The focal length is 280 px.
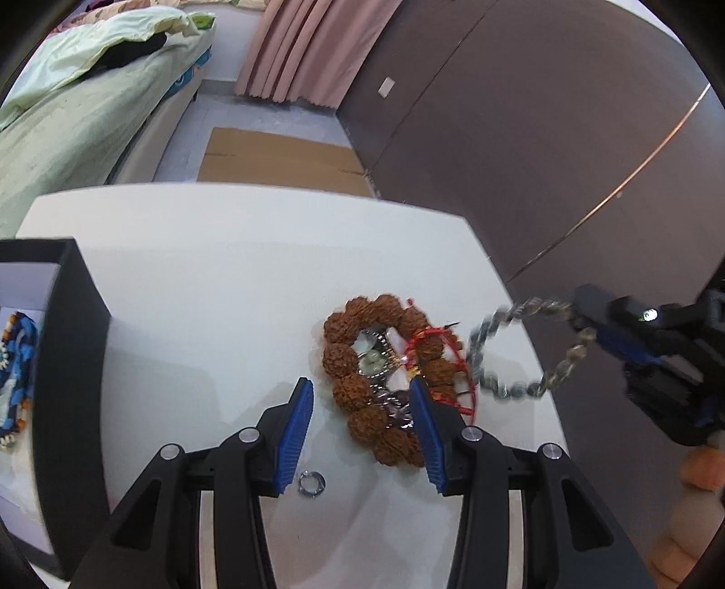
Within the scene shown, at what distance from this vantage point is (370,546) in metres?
0.104

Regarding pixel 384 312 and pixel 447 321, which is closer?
pixel 384 312

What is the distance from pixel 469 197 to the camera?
2.272 ft

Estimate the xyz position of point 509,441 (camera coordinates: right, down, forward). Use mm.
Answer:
(114, 101, 177)

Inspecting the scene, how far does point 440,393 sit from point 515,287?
1.819 feet

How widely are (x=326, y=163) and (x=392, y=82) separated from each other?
500 millimetres

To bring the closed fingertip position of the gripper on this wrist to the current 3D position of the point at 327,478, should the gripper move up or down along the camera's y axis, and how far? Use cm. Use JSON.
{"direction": "down", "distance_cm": 4.7}

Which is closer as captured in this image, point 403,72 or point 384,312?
point 384,312

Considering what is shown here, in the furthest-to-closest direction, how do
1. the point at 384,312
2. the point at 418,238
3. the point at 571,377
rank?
the point at 571,377 > the point at 418,238 > the point at 384,312

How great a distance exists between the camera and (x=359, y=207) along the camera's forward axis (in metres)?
0.231

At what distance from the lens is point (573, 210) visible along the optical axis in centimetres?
44.3

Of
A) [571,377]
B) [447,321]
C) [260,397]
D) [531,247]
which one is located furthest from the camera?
[531,247]

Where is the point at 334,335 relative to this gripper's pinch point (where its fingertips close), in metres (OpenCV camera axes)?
(-0.015, -0.022, 0.014)

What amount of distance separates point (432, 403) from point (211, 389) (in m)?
0.098

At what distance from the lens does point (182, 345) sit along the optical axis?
0.381 feet

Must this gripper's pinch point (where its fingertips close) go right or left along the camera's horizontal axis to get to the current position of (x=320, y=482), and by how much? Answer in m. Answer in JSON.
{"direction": "left", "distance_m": 0.020}

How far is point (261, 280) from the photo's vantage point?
0.155 m

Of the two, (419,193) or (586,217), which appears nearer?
(586,217)

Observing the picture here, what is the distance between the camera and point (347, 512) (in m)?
0.112

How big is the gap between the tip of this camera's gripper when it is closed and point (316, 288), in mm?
68

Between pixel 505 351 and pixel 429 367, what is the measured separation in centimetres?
10.7

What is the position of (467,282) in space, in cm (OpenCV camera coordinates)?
(9.8, -2.6, 24.6)

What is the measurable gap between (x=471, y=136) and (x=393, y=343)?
2.549 ft

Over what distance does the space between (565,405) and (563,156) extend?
1.844 feet

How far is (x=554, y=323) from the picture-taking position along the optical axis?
506 millimetres

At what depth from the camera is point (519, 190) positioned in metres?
0.557

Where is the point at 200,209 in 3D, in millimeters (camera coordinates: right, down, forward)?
(-110, -69, 157)
